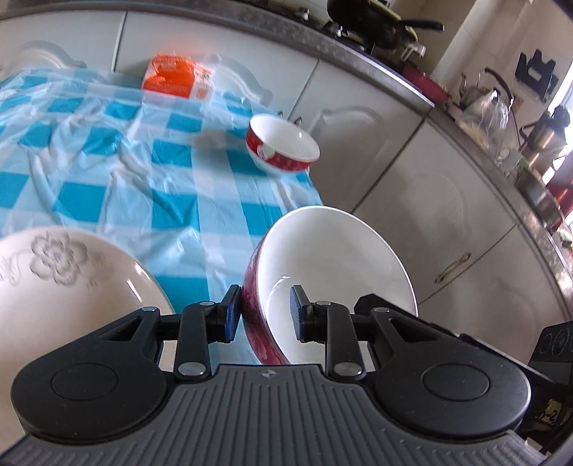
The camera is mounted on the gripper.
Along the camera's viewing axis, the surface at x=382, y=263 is 7.1 in out.
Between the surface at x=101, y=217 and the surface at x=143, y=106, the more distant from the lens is the surface at x=143, y=106.
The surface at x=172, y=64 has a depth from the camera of 13.5 in.
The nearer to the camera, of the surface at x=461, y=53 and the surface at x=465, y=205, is the surface at x=465, y=205.
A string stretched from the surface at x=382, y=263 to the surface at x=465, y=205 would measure 23.3 in.
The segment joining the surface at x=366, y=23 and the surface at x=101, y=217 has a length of 28.4 in.
